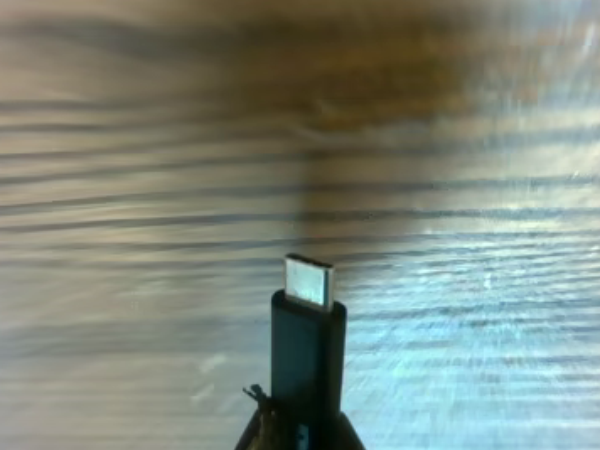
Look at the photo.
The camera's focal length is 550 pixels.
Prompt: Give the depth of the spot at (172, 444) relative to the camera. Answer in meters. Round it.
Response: The camera is 0.14 m from the spot at (172, 444).

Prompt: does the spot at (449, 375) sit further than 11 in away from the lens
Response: no

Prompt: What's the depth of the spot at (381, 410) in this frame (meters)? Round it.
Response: The spot at (381, 410) sits about 0.12 m away.

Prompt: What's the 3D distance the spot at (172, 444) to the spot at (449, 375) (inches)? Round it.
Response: ~3 in

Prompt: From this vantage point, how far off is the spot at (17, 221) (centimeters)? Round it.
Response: 12 cm or so.

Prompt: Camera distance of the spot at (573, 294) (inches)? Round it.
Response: It's 4 in away.

